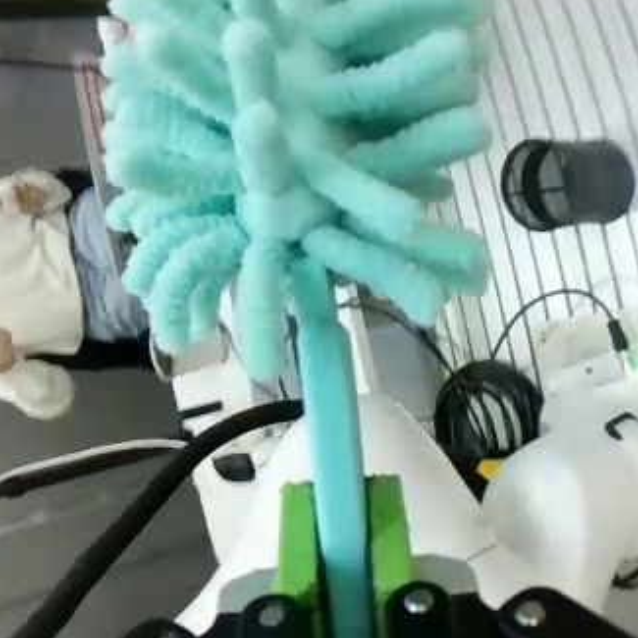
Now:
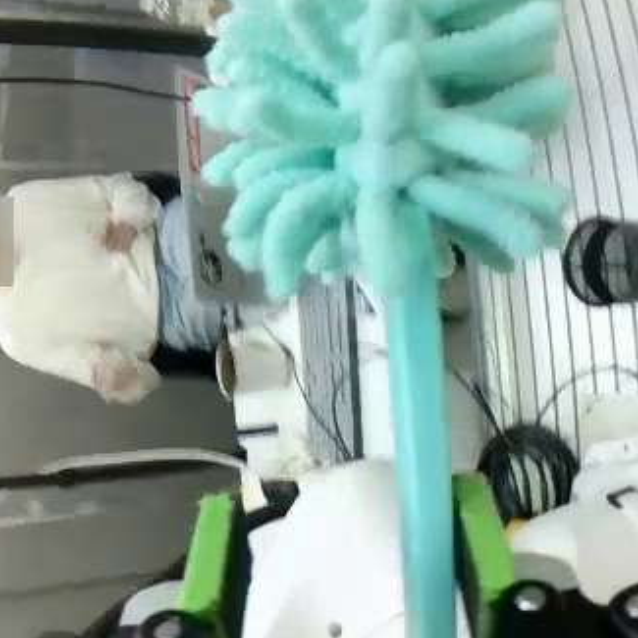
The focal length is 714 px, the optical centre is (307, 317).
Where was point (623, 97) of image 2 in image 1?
[540, 18]
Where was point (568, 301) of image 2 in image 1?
[507, 230]
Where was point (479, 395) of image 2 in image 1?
[427, 339]
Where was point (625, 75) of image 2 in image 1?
out of view
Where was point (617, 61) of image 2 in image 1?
out of view
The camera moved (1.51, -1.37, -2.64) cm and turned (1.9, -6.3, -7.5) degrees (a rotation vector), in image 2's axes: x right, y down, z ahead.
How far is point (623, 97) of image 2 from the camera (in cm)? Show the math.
In image 1: (540, 18)
Lens distortion: too large to triangulate
Depth by eye ≈ 55.9 cm
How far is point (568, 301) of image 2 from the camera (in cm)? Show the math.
In image 1: (507, 230)
Lens distortion: too large to triangulate
Depth by eye ≈ 63.8 cm
